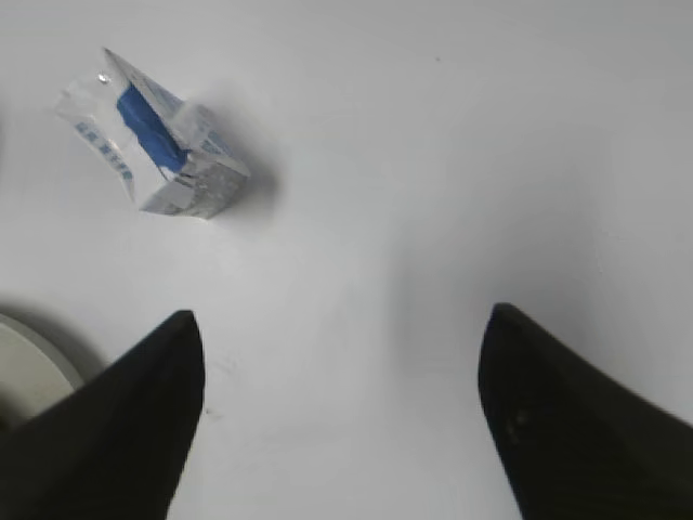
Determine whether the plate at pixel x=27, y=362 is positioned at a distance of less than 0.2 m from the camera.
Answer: No.
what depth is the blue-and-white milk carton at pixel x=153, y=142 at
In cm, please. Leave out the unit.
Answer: 22.8
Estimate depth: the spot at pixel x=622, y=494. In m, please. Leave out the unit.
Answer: 0.069
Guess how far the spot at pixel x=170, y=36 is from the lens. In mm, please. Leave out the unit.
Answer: 322
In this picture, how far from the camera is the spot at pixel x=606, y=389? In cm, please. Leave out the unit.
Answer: 8.6
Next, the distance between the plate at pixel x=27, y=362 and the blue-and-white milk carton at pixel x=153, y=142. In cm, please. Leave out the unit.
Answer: 17.3
